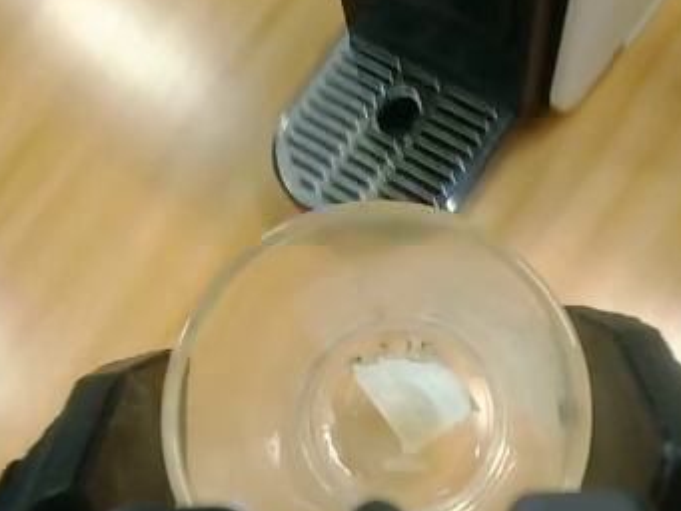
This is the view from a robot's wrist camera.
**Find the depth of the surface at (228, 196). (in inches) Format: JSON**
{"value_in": 11.3}

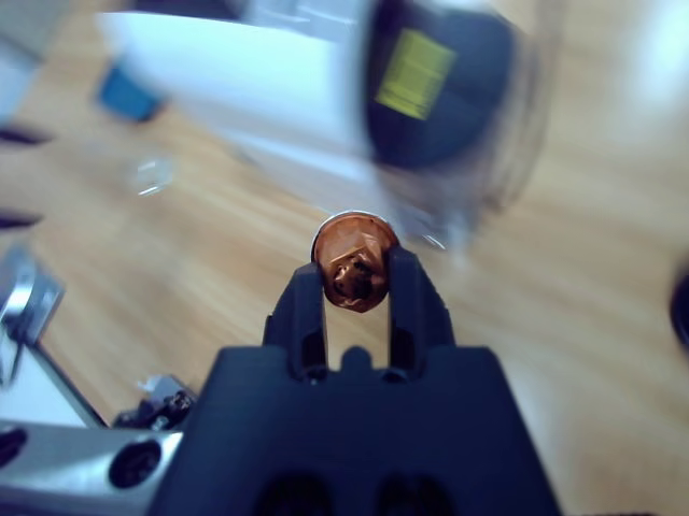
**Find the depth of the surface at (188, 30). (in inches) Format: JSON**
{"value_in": 7.1}

